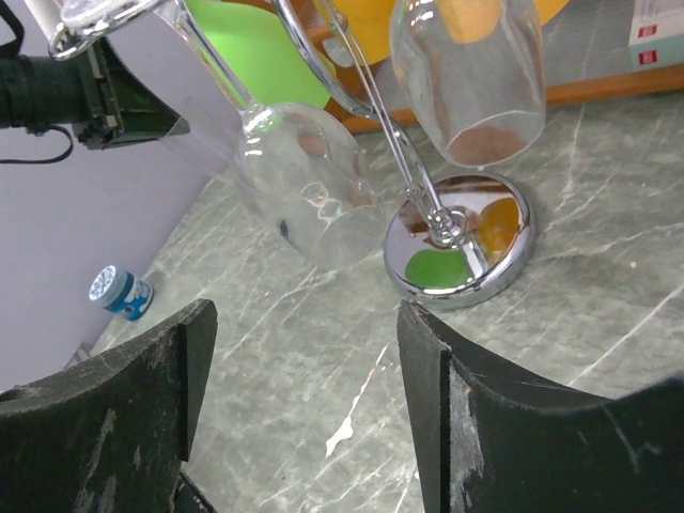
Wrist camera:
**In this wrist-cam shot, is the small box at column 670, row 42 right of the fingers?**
yes

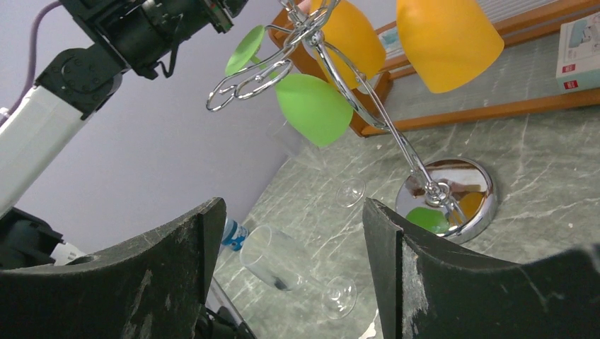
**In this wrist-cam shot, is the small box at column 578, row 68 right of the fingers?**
yes

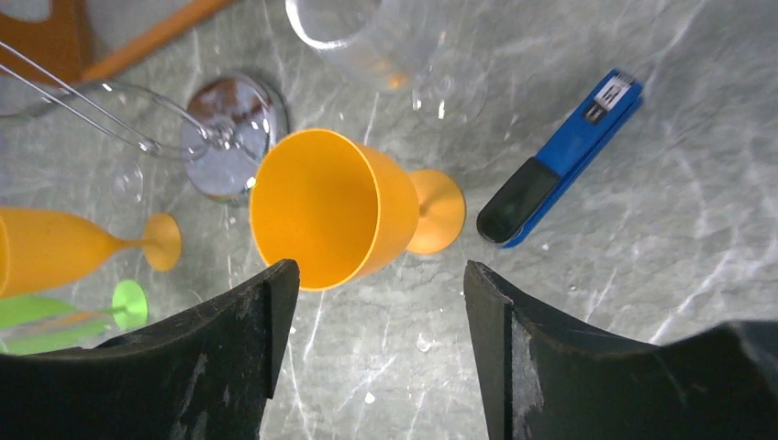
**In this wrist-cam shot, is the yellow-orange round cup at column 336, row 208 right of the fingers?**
no

